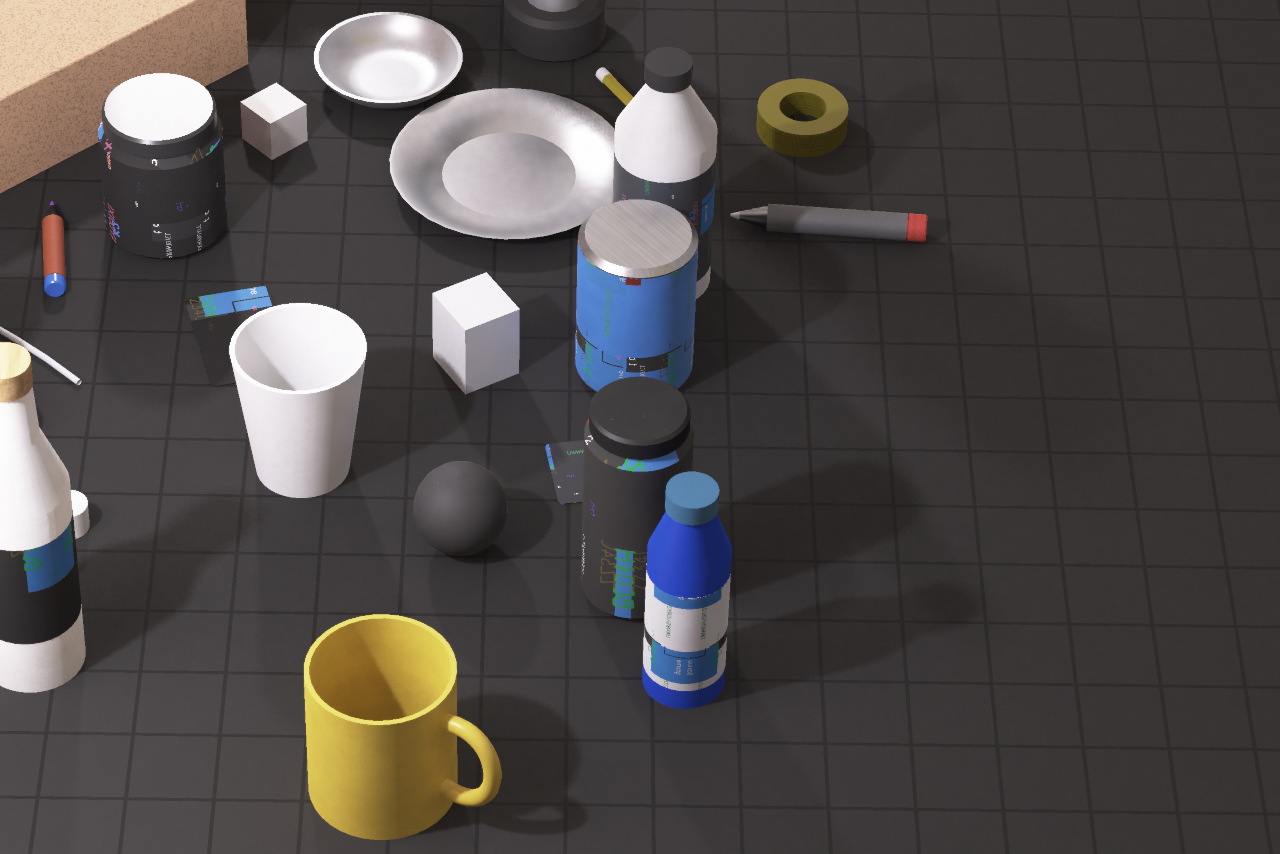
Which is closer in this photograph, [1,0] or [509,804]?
[509,804]

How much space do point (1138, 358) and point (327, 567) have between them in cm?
54.3

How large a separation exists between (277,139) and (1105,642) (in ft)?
2.220

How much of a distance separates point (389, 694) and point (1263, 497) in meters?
0.568

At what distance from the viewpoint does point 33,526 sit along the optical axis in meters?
2.304

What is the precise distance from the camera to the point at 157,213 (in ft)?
8.668

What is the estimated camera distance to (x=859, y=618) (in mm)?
2453

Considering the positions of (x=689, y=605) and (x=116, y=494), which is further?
(x=116, y=494)

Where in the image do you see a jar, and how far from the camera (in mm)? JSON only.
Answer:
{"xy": [162, 166], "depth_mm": 2618}

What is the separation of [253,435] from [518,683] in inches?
9.16

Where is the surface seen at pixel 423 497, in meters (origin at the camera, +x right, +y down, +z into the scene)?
(-0.128, 0.042, 2.455)

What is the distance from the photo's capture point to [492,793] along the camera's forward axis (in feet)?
7.507

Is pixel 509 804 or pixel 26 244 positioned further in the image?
pixel 26 244

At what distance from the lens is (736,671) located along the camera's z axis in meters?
2.419

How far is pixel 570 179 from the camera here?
2740 millimetres

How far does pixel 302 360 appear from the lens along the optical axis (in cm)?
252.2

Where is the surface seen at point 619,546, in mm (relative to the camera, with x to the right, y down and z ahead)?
(-12, 69, 2401)

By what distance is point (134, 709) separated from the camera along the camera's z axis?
7.820 ft

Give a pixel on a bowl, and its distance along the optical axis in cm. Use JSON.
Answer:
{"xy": [388, 59], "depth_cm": 282.9}
